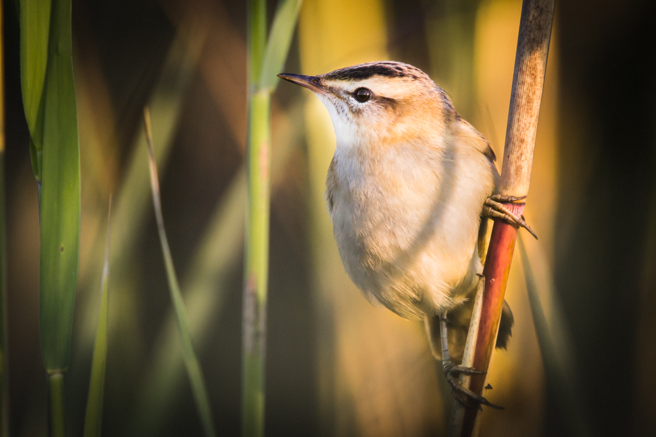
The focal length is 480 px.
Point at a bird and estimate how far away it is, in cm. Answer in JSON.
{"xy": [412, 202], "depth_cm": 11.6}
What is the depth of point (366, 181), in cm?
12.1
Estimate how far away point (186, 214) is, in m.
0.141
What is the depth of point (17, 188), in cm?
14.4
